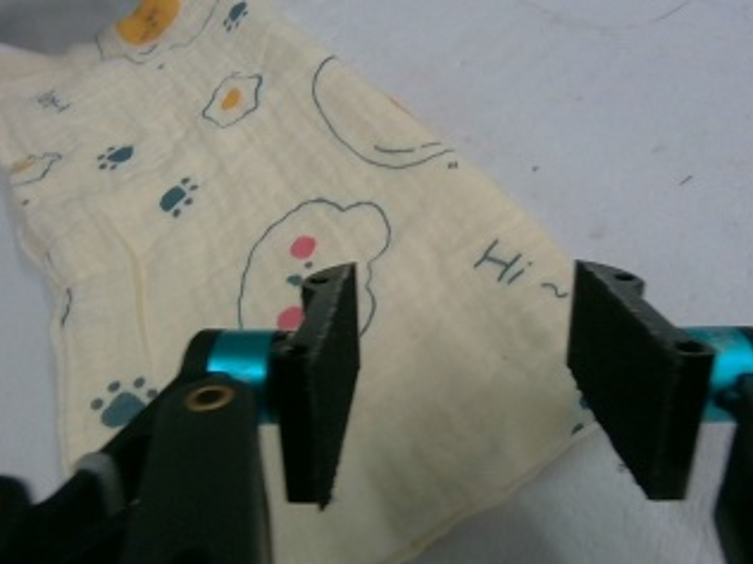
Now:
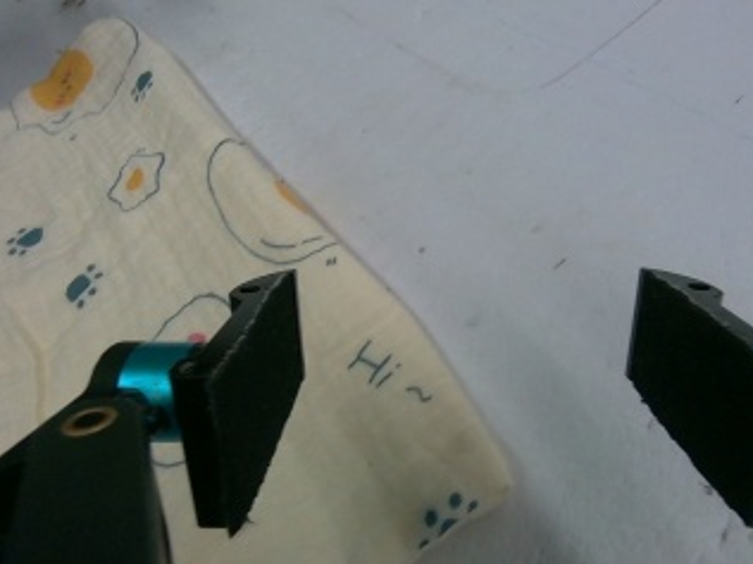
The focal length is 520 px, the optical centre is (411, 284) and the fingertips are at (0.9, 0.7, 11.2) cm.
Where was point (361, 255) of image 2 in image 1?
[479, 165]
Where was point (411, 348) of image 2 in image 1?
[540, 249]
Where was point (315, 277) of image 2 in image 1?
[436, 179]
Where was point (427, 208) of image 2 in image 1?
[540, 128]
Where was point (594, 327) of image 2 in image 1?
[729, 236]
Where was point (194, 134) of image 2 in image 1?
[296, 53]
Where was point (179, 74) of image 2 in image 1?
[273, 6]
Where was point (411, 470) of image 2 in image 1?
[556, 357]
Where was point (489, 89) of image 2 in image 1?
[593, 25]
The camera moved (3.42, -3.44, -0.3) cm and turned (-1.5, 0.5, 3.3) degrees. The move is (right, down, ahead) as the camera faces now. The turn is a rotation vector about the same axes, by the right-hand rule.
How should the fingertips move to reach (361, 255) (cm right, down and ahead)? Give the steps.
In image 1: (479, 165)
Lens distortion: small
With the camera's turn undone = (479, 165) rotated by (1.5, -0.5, -3.3) degrees = (467, 147)
Parallax in y = 147 - 255 = -108 px
Pixels from centre = 147 - 284 = -137 px
Depth = (focal length * move down - pixels from centre * move ahead) / parallax = (520 * (-3.44) - (-137) * (-0.3)) / (-108) = (-1788.8 - 41.1) / (-108) = -1829.9 / (-108) = 16.9 cm
Right of the camera = (x - centre x) * depth / focal length = (361 - 411) * 16.9 / 520 = -1.6 cm
Down from the camera = (y - centre y) * depth / focal length = (255 - 284) * 16.9 / 520 = -0.9 cm
Offset = (right, down, depth) - fingertips = (-1.6, -0.9, 16.9) - (0.9, 0.7, 11.2) = (-2.5, -1.6, 5.7) cm
If I closed now, would that point be between the fingertips? no
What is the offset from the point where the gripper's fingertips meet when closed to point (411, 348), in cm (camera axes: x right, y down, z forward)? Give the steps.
In image 1: (540, 249)
Lens distortion: small
With the camera's turn undone = (540, 249) rotated by (1.5, -0.5, -3.3) degrees = (533, 228)
Parallax in x = 533 - 411 = 122 px
Pixels from centre = 533 - 411 = 122 px
Depth = (focal length * move right - pixels from centre * move ahead) / parallax = (520 * 3.42 - 122 * (-0.3)) / 122 = (1778.4 - (-36.6)) / 122 = 1815 / 122 = 14.9 cm
Right of the camera = (x - centre x) * depth / focal length = (411 - 411) * 14.9 / 520 = 0.0 cm
Down from the camera = (y - centre y) * depth / focal length = (348 - 284) * 14.9 / 520 = 1.8 cm
Offset = (right, down, depth) - fingertips = (0.0, 1.8, 14.9) - (0.9, 0.7, 11.2) = (-0.9, 1.1, 3.7) cm
If I closed now, would that point be between the fingertips? no
